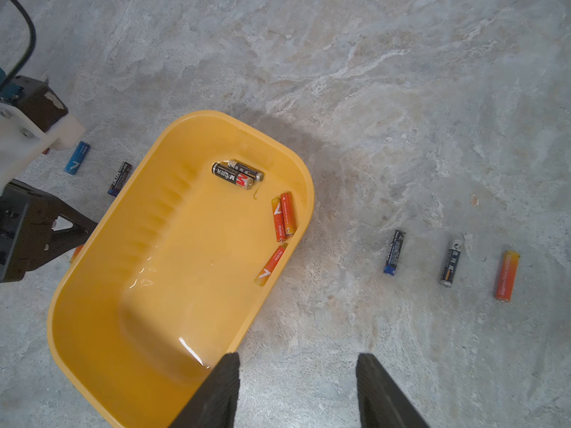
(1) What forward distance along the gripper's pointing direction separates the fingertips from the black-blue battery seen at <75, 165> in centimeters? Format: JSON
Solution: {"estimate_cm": 25.9}
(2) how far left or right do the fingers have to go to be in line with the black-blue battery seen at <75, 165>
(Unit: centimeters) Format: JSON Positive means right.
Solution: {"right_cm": -30.1}
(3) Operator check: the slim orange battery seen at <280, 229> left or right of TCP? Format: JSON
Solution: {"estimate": "left"}
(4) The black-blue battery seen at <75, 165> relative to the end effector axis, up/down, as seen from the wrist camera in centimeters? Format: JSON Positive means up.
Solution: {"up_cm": 1.2}
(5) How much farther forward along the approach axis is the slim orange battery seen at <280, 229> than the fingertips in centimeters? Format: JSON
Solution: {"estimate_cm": 16.4}
